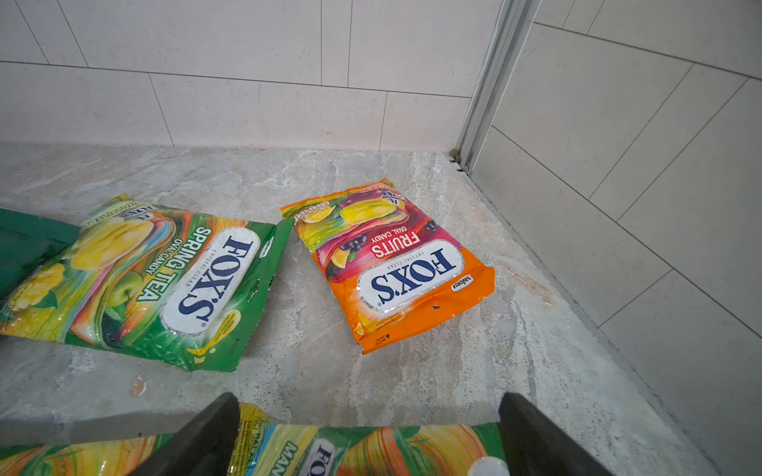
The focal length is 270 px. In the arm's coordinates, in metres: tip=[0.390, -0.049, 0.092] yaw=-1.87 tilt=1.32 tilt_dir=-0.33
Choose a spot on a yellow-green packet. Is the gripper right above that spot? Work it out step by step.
Yellow-green packet: at (371, 450)
Where the gripper would land: (360, 449)
Gap right in the image ≈ 0.005 m
Gap up in the image ≈ 0.001 m
Image right, in the arm's axes = (cos(yaw), sin(yaw)) = (cos(-1.87), sin(-1.87)) = (-0.295, -0.956)
Image up, in the arm's axes = (-sin(yaw), cos(yaw)) = (0.956, -0.295)
Move = gap right × image right + gap up × image up = 0.005 × (-0.295, -0.956) + 0.001 × (0.956, -0.295) = (-0.001, -0.005) m
Goal = tip + move = (0.390, -0.049) + (-0.001, -0.005) = (0.389, -0.054) m
Distance to move = √((-0.001)² + (-0.005)²) = 0.005 m
Lined up (within 0.02 m)? 0.005 < 0.02, so yes
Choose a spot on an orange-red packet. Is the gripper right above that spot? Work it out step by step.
Orange-red packet: at (396, 263)
Where the gripper would land: (360, 449)
Gap right in the image ≈ 0.024 m
Gap up in the image ≈ 0.115 m
Image right, in the arm's axes = (cos(yaw), sin(yaw)) = (cos(-1.87), sin(-1.87)) = (-0.295, -0.956)
Image up, in the arm's axes = (-sin(yaw), cos(yaw)) = (0.956, -0.295)
Move = gap right × image right + gap up × image up = 0.024 × (-0.295, -0.956) + 0.115 × (0.956, -0.295) = (0.103, -0.057) m
Goal = tip + move = (0.390, -0.049) + (0.103, -0.057) = (0.493, -0.106) m
Distance to move = √(0.103² + (-0.057)²) = 0.118 m
Lined up (within 0.02 m)? 0.118 ≥ 0.02, so no
